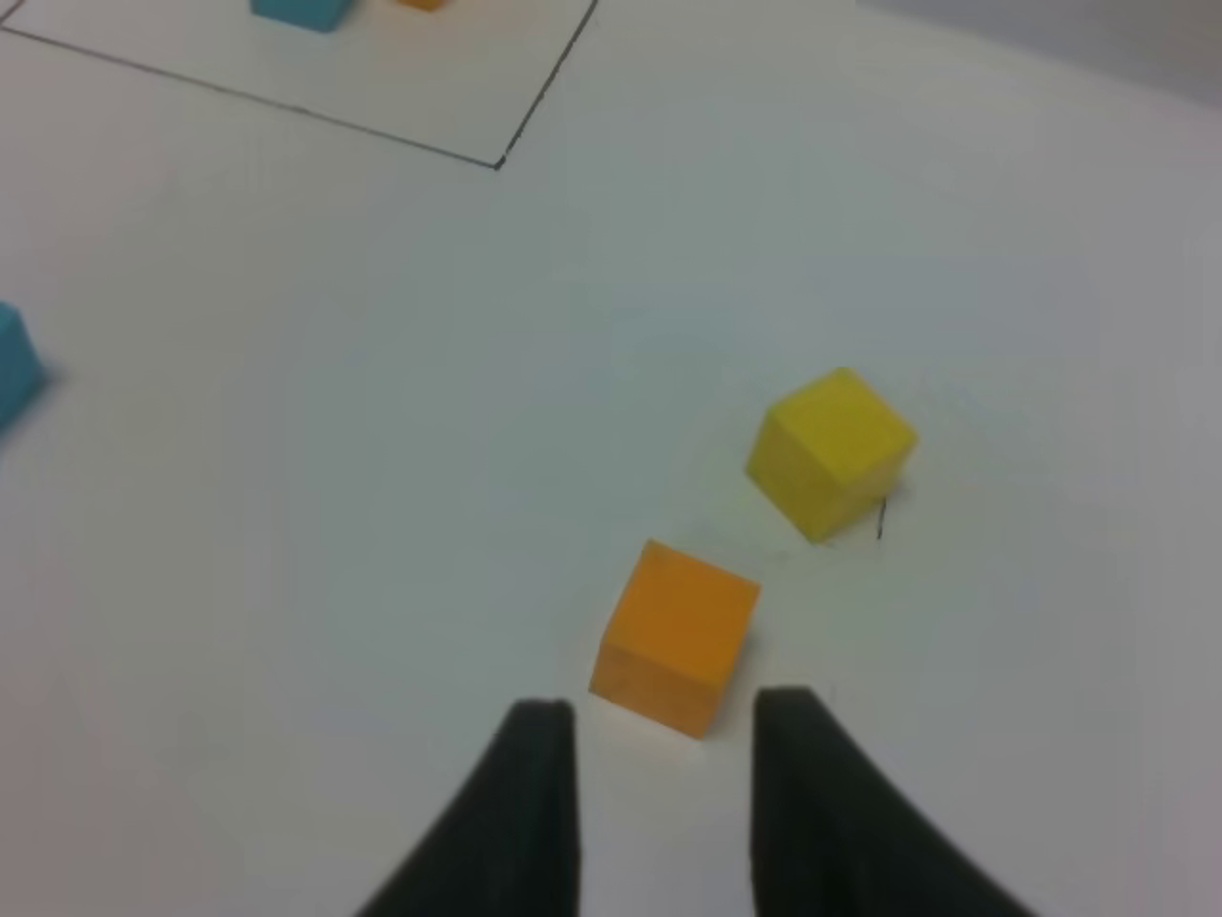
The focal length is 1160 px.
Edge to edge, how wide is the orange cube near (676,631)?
4.0 centimeters.
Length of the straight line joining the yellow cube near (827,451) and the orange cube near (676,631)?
9.3 centimeters.
